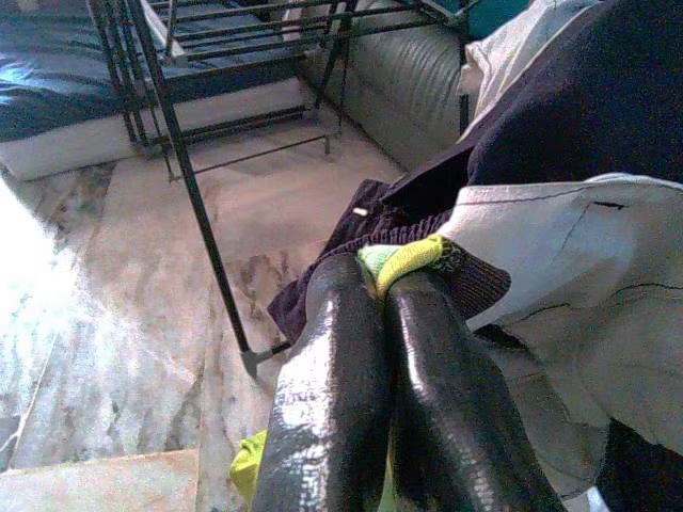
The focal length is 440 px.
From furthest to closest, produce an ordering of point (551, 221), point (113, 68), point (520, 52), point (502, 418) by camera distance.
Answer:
point (113, 68) → point (520, 52) → point (551, 221) → point (502, 418)

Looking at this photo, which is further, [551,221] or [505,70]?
[505,70]

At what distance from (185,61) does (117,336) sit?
55.9 centimetres

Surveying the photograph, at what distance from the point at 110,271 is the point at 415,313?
3.406 ft

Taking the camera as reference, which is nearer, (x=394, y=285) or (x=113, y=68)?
(x=394, y=285)

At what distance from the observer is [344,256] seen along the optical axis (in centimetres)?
9.0

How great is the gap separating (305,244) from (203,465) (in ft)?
1.746

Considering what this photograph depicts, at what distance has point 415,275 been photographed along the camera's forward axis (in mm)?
80

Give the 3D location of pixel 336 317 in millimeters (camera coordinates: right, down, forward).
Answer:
(-2, 10, 68)

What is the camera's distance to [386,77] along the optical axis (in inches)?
42.66

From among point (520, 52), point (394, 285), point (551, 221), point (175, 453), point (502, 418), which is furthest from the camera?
point (175, 453)

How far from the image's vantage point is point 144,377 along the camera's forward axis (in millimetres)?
806

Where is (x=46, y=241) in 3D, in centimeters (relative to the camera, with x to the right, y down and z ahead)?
(-69.3, -2.5, 99.6)

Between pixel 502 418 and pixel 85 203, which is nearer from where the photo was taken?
pixel 502 418

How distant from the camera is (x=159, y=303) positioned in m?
0.915

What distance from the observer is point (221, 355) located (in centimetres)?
84.8

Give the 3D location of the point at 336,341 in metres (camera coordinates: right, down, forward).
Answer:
(-0.001, 0.013, 0.063)

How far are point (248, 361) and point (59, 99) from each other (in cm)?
79.1

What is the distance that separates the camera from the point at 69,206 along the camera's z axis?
1.079 metres

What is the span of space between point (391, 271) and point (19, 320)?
3.375 feet

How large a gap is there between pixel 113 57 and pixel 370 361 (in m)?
1.197

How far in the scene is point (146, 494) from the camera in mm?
678

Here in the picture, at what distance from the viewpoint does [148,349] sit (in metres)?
0.844
